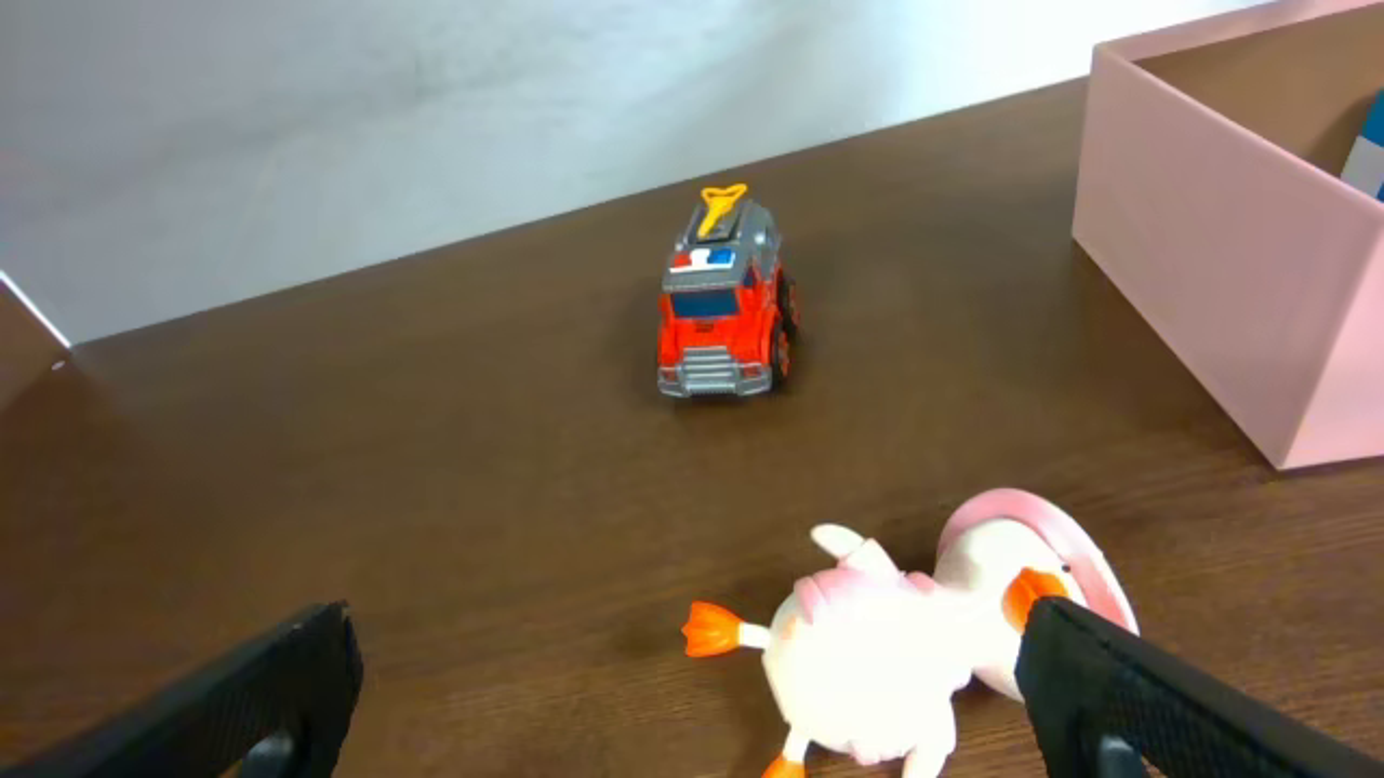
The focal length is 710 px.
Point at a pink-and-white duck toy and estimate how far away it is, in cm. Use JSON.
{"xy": [876, 640], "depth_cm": 19.1}
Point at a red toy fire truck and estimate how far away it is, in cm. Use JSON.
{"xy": [727, 327], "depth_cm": 32.6}
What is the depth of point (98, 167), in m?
0.550
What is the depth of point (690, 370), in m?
0.334
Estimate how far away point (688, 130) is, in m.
0.565
